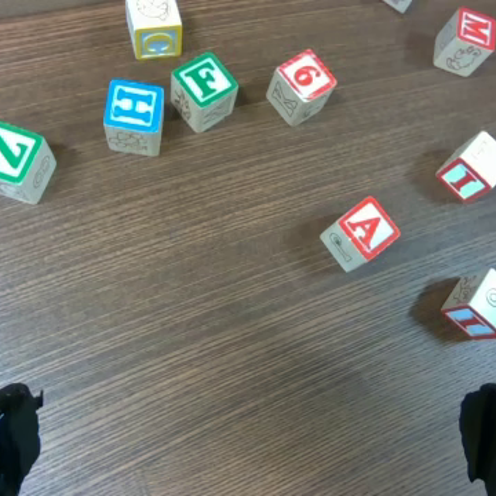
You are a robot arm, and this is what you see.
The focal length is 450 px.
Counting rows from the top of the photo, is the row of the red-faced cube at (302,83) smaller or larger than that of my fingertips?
Smaller.

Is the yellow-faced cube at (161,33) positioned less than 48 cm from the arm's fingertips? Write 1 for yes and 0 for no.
1

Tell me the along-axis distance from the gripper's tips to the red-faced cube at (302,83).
22 cm.

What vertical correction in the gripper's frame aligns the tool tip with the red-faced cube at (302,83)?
Up 4 cm.

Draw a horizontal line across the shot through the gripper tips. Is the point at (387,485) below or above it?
Below.

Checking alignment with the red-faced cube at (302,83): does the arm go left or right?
Right.

